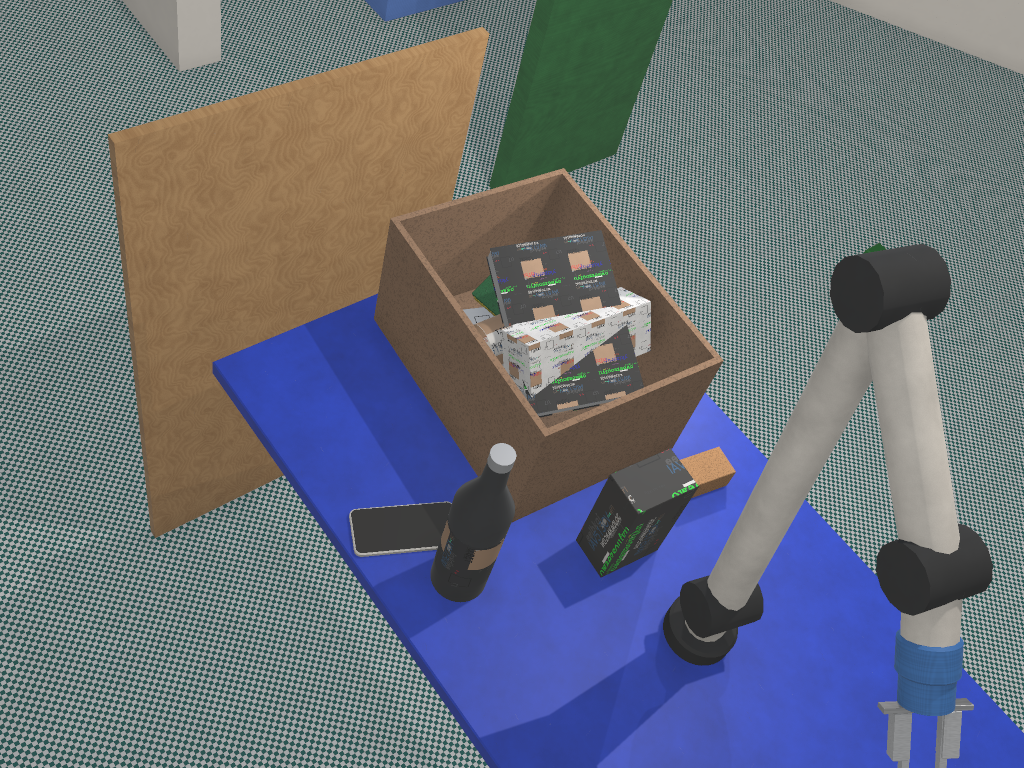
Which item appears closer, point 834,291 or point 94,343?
point 834,291

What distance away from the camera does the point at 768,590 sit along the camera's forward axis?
1.549 m

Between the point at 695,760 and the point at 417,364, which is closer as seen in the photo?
the point at 695,760

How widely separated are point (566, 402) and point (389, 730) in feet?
3.534

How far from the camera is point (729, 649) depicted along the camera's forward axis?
4.738 feet

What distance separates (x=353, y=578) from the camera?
2436mm

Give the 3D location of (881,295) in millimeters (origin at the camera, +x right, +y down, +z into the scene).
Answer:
(331, -79, 981)

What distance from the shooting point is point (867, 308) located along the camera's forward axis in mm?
1001

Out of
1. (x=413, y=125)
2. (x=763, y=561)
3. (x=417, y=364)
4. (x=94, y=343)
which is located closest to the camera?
(x=763, y=561)

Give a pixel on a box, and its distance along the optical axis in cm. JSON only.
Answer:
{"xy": [570, 340], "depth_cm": 148.2}

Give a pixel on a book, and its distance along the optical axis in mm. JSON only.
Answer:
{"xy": [560, 292], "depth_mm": 1527}

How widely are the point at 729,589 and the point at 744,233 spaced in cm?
222.2

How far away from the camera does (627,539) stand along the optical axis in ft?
4.686

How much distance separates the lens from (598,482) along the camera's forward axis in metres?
1.599

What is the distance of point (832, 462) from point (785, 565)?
1418 mm

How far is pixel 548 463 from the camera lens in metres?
1.431

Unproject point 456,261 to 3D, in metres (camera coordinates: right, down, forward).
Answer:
(-0.085, -0.188, 1.680)

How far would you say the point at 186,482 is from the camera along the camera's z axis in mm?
2304

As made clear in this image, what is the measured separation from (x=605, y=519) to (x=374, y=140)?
0.806 m
